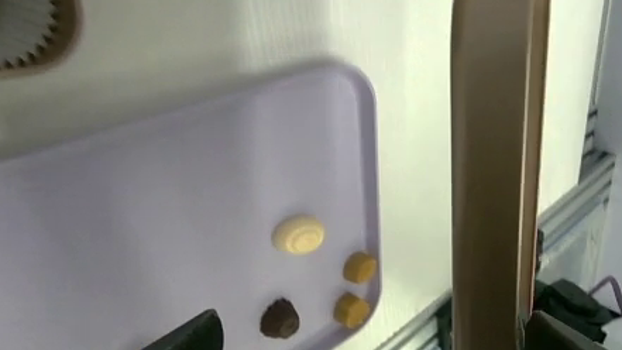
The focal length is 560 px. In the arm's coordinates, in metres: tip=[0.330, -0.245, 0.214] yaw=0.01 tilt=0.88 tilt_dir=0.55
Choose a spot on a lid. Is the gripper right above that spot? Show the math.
Lid: at (501, 0)
Going straight down, the gripper lands at: (85, 167)
Offset right in the picture: about 0.002 m
Offset up in the picture: about 0.080 m
Picture right, in the arm's axes = (cos(yaw), sin(yaw)) = (cos(0.01), sin(0.01)) = (1.000, 0.010)
Picture up, in the arm's axes = (-sin(yaw), cos(yaw)) = (-0.010, 1.000)
Move = offset right * picture right + offset up * picture up = 0.002 * (1.000, 0.010) + 0.080 * (-0.010, 1.000) = (0.001, 0.080) m
Target = tip + move = (0.330, -0.245) + (0.001, 0.080) = (0.331, -0.165) m
Distance to move = sqrt(0.001^2 + 0.080^2) = 0.080 m
Lined up (within 0.02 m)? 0.080 >= 0.02, so no
